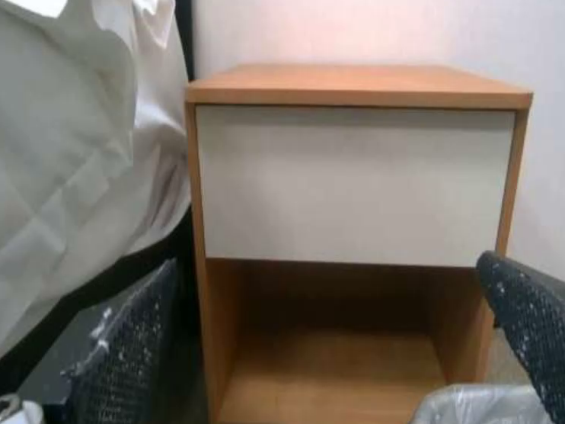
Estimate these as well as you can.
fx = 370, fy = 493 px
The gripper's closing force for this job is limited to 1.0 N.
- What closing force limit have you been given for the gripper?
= 1.0 N
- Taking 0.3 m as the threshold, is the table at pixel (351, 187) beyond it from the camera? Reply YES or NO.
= YES.
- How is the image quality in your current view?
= The image is a bit soft and grainy, with dim light inside the open compartment.
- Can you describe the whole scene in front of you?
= A small wooden cabinet with a plain white front panel and an open compartment below stands against a pale wall. White fabric hangs on the left, and some clear or whitish plastic is at the lower right. Dark, textured gripper fingers reach in from both sides.
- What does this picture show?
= It shows a wooden cabinet with a white front panel and an empty-looking open shelf, seen between two dark gripper fingers.
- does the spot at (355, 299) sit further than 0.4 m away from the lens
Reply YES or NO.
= YES.
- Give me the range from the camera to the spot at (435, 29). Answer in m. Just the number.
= 0.701
